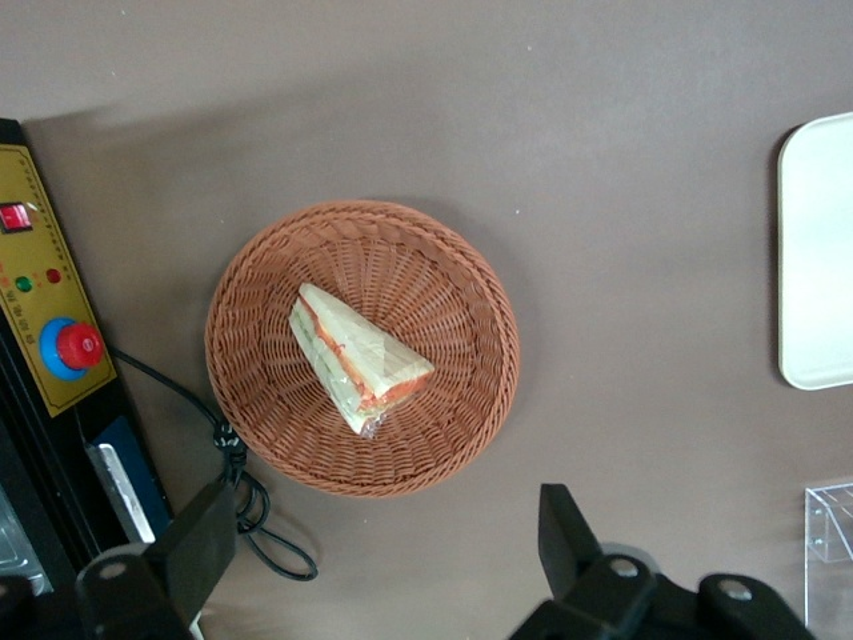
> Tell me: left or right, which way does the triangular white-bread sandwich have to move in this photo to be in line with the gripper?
right
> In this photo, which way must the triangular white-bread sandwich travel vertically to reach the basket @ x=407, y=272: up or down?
up
